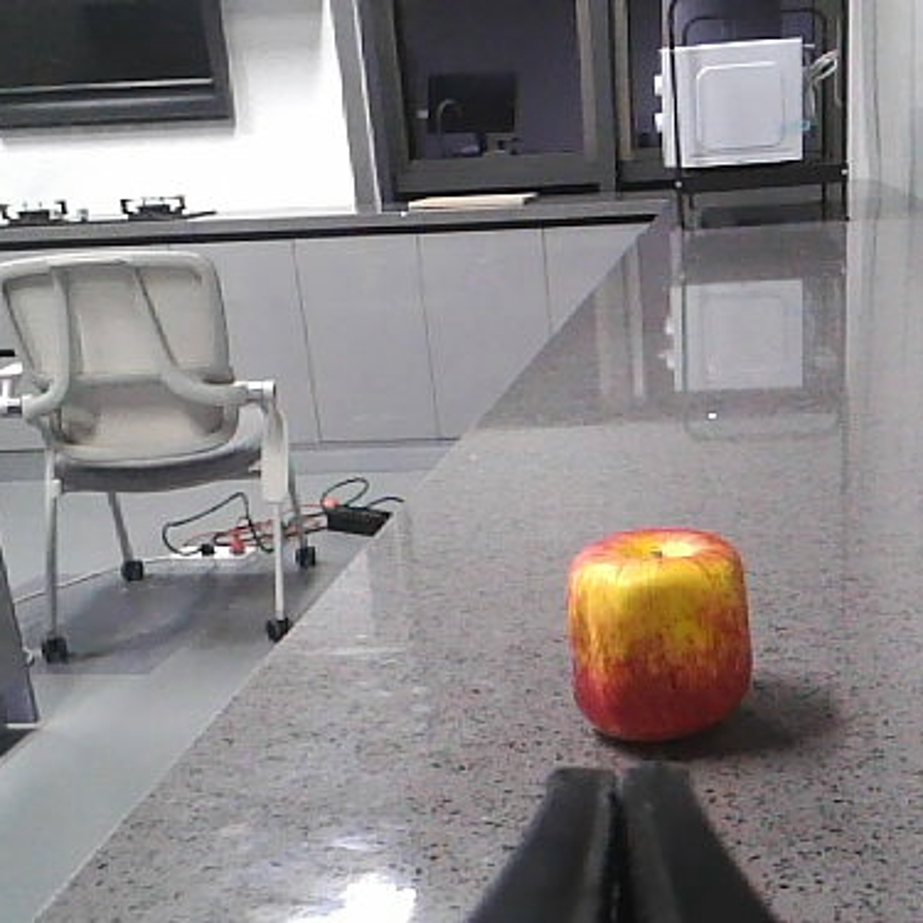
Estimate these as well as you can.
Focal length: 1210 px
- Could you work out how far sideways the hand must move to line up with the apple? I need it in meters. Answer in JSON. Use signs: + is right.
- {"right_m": 0.014}
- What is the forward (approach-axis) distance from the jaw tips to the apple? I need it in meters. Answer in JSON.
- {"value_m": 0.261}
